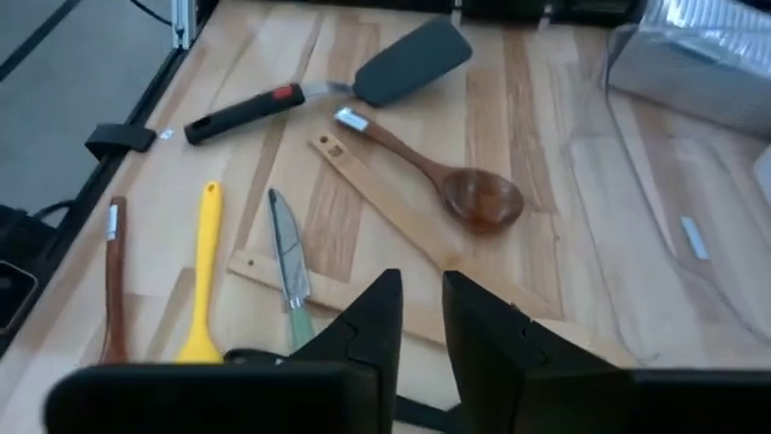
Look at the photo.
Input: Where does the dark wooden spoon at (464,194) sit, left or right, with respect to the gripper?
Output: right
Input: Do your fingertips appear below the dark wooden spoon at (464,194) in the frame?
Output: yes
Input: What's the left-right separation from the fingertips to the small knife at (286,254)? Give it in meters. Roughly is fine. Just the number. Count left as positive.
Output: +0.09
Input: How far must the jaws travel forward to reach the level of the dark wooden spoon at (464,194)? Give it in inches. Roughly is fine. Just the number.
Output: 9
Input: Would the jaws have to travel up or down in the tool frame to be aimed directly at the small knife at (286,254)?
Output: down
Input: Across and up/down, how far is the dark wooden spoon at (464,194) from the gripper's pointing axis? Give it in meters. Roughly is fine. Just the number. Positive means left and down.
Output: -0.05, +0.04
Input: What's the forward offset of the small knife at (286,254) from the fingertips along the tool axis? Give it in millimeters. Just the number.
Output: 184
